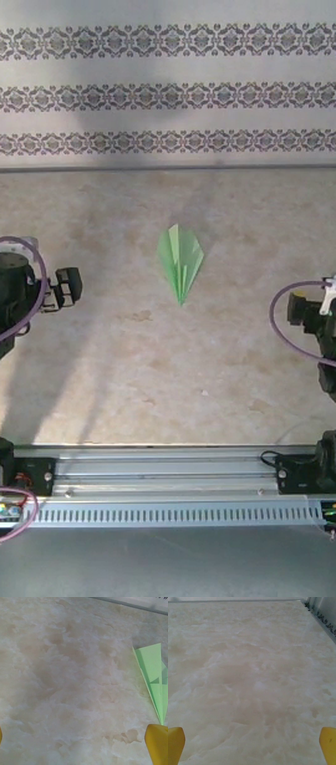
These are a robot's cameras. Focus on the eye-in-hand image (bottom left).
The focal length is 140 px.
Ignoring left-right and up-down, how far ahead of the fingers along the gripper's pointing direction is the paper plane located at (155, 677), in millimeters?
239 millimeters
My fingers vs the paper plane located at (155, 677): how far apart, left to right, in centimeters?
20 centimeters to the right
